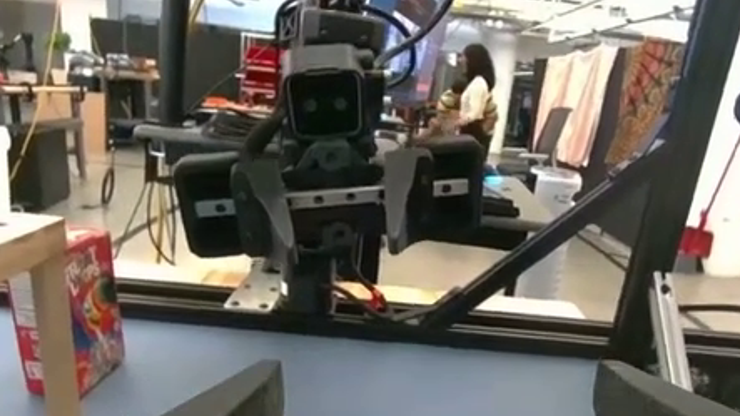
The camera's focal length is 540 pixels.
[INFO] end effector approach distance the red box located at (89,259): 31 centimeters
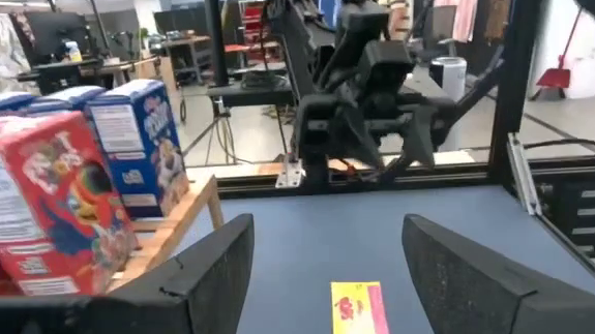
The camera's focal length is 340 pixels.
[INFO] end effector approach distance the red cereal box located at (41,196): 9 centimeters
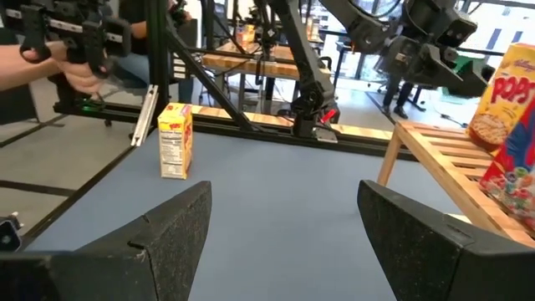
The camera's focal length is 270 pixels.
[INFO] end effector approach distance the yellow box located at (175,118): 34 centimeters
